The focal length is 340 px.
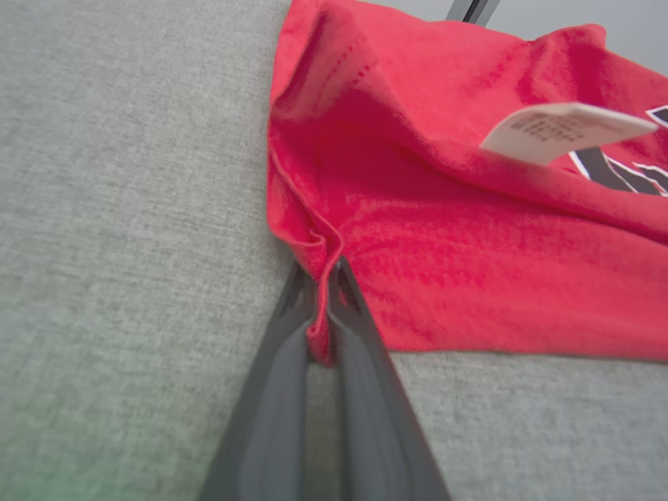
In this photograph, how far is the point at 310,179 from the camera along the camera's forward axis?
4.46 inches

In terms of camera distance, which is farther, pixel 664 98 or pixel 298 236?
pixel 664 98

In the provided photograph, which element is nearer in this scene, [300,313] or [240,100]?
[300,313]

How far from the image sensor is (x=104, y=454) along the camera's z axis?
0.066 meters

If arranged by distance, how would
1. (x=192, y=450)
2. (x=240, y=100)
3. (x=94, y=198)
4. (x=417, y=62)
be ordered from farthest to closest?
(x=417, y=62)
(x=240, y=100)
(x=94, y=198)
(x=192, y=450)

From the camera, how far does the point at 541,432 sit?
91 mm

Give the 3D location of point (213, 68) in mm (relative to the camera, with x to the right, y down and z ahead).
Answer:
(-51, -77, 141)

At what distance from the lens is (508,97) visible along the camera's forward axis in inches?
7.31

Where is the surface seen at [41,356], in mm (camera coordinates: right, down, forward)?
(-63, 23, 71)

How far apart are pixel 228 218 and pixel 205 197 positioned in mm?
10

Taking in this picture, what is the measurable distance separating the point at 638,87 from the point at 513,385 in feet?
0.695

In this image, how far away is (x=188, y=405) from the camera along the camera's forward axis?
74 millimetres

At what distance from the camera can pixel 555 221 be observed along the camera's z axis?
0.123 metres

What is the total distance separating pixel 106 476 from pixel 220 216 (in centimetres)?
6.6

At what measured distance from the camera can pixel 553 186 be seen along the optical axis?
4.79 inches

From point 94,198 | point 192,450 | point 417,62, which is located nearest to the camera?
point 192,450

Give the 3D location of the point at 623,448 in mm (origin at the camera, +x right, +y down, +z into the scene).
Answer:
(82, 56, 95)

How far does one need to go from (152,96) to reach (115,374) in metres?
0.099

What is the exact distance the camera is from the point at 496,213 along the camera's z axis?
12.2 cm

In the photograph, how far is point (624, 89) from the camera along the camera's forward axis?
0.194 m

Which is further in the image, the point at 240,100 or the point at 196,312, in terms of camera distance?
the point at 240,100

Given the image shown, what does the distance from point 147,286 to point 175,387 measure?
0.086 feet
